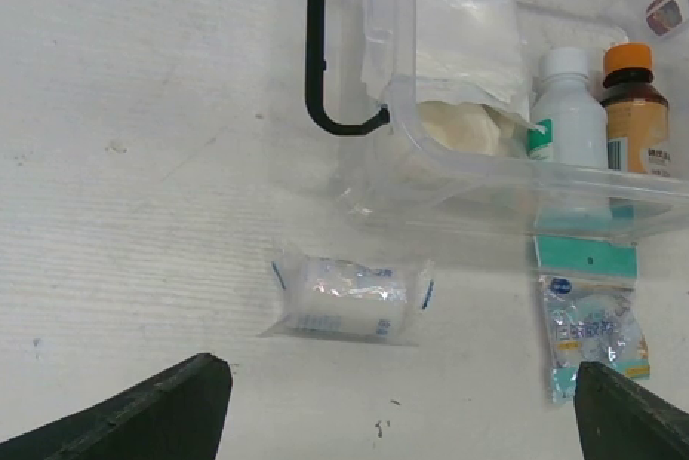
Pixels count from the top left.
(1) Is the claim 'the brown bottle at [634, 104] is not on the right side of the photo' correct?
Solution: no
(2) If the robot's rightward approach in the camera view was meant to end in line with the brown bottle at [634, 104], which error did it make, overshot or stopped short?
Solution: stopped short
